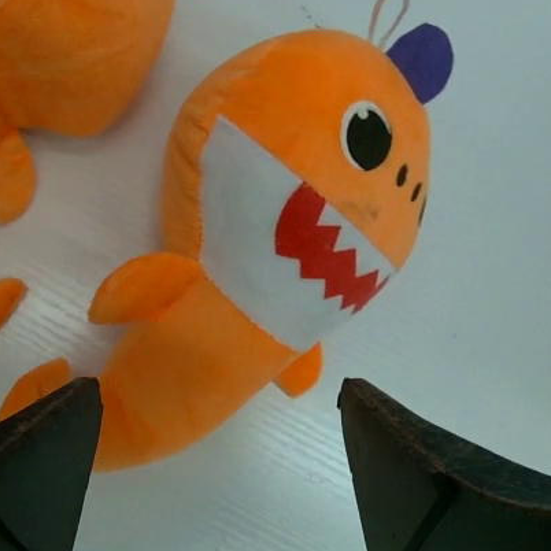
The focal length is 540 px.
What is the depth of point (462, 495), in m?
0.071
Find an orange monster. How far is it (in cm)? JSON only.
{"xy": [278, 240], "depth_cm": 19.2}
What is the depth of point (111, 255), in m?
0.255
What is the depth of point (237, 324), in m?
0.204
